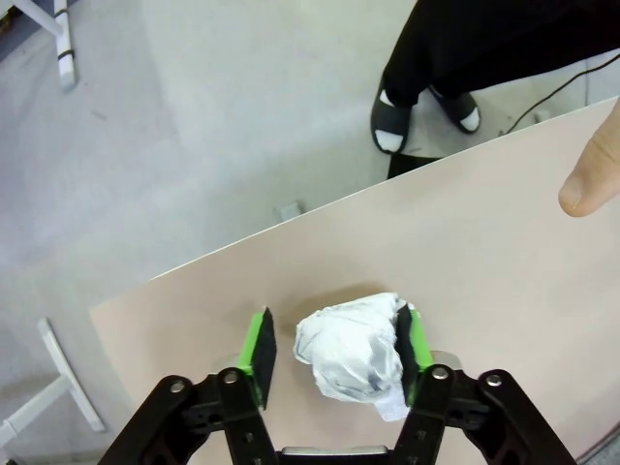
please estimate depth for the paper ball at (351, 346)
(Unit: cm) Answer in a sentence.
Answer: From where the picture was taken, the paper ball at (351, 346) is about 13.5 cm away.
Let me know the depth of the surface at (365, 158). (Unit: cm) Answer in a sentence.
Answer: From the lens, the surface at (365, 158) is about 102.0 cm away.
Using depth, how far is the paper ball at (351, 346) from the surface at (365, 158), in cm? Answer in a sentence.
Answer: In the real scene, the paper ball at (351, 346) and the surface at (365, 158) are separated by 93.8 cm, point to point.
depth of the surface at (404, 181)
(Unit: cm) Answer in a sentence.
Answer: The distance from the camera to the surface at (404, 181) is 16.1 cm.
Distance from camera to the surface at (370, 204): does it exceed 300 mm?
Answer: no
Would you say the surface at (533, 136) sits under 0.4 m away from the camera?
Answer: yes
